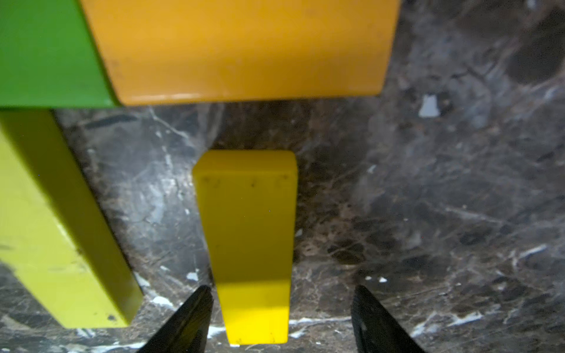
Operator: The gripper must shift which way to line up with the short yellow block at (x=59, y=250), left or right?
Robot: left
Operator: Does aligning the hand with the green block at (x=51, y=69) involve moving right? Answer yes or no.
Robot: no
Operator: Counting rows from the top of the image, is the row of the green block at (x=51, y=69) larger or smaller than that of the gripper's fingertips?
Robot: smaller
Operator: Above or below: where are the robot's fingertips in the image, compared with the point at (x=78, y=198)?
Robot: below
